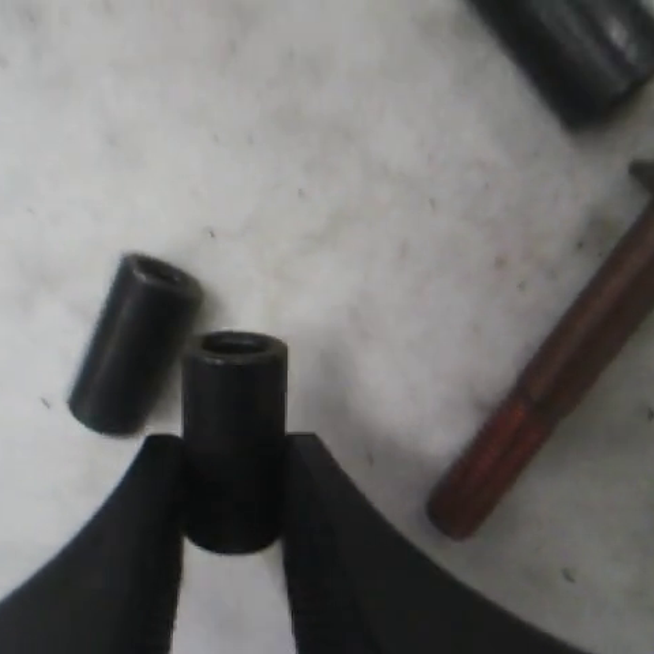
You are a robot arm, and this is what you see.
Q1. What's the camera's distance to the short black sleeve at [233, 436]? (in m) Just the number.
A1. 0.107

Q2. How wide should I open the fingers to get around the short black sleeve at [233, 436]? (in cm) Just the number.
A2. 1.7

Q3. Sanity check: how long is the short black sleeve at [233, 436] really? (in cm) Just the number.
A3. 3.7

